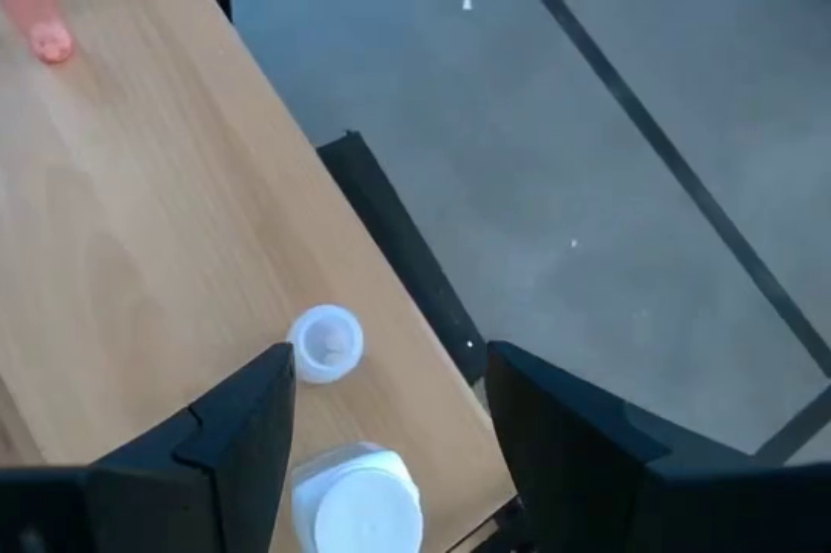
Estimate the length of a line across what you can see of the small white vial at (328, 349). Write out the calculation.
Real size: about 3.2 cm
Edge pixels: (317, 305), (337, 380)
Size in pixels = sqrt((337 - 317)^2 + (380 - 305)^2) = 78 px
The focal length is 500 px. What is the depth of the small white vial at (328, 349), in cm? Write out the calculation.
Depth = focal length * real size / size in pixels = 500 * 3.2 / 78 = 20.5 cm
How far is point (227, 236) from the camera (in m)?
0.272
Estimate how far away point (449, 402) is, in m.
0.272
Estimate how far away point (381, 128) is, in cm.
143.6
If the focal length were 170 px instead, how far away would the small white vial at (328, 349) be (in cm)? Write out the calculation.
Depth = focal length * real size / size in pixels = 170 * 3.2 / 78 = 7.0 cm
